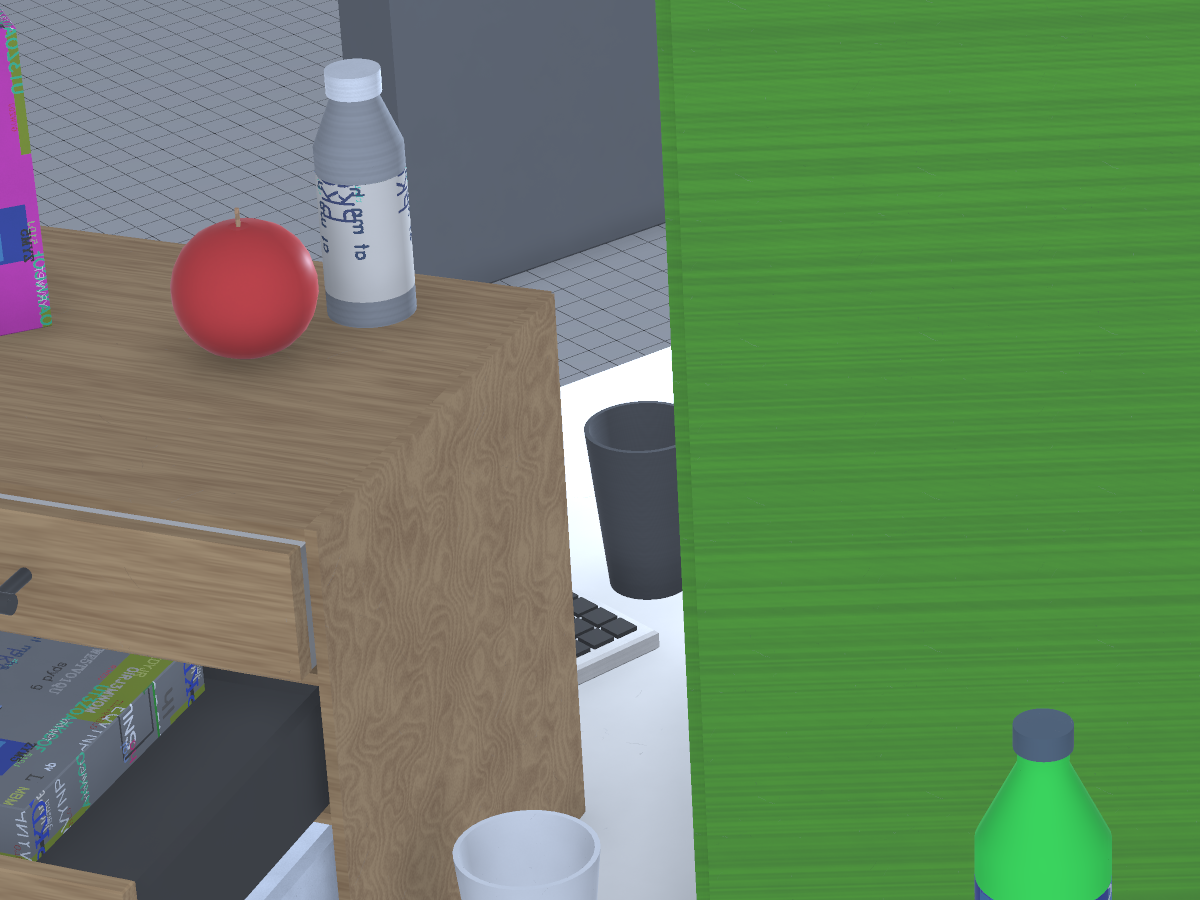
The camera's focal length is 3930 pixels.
[request] I'm trying to figure out if pixel (179,325) or the cup at (637,496) is closer to the camera. Which?
[reply] pixel (179,325)
[request] Less than 1 m from the camera: is that where pixel (258,595) is? (yes/no)
[reply] no
[request] Need depth of the bottle at (363,201) from the camera. In metres, please. Digits only.
[reply] 2.08
[request] Pixel (910,562) is how far from the camera (metres)? Digits only.
[reply] 2.02
[request] Depth estimate for pixel (1085,292), please. In metres, please. Digits only.
[reply] 1.95
[request] So how far away from us is pixel (1091,497) in this picture (metres)? Digits only.
[reply] 2.00
[request] Work out how far the box at (75,729) is from the camera's viewpoint. In metres, please. Digits only.
[reply] 2.00
